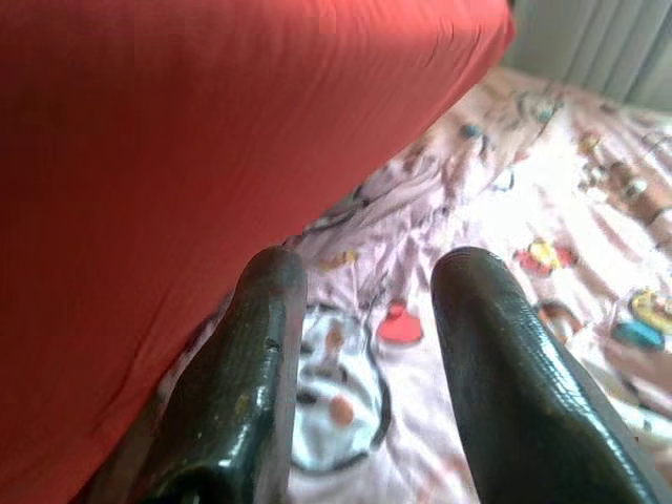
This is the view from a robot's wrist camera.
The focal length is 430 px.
[INFO] the spot at pixel (645, 395) camera range (cm): 43.8
[INFO] the spot at pixel (281, 287) camera range (cm): 8.3
[INFO] the spot at pixel (649, 319) camera range (cm): 48.8
